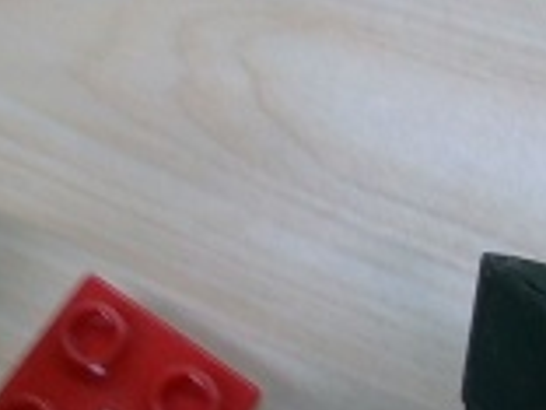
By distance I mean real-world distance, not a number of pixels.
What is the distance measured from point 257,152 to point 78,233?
0.04 m

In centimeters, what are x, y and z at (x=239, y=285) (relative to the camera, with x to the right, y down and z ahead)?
(-0.6, 1.4, 13.2)

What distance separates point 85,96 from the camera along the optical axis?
146mm

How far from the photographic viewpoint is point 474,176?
14.2cm

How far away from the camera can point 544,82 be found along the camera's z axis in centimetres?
14.9

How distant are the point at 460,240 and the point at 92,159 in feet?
0.22

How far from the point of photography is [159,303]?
0.13 meters

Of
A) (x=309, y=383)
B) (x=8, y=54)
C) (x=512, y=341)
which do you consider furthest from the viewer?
(x=8, y=54)

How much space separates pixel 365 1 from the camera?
0.16 m

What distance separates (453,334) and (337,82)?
0.167 ft

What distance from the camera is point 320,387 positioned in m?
0.13

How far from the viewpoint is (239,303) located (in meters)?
0.13

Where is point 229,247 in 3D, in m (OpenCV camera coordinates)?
(-0.008, 0.007, 0.135)

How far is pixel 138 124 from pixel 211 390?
0.06 metres

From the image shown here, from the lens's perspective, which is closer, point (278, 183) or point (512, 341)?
point (512, 341)

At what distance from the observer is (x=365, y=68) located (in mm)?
150

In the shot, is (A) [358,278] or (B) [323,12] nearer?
(A) [358,278]

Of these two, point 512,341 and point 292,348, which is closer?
point 512,341

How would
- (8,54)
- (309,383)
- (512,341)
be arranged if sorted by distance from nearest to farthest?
1. (512,341)
2. (309,383)
3. (8,54)

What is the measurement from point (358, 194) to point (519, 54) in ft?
0.14

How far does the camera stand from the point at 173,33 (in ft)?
0.50

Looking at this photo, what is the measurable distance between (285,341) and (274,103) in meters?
0.05

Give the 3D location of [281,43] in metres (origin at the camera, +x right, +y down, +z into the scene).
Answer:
(0.001, -0.031, 0.151)
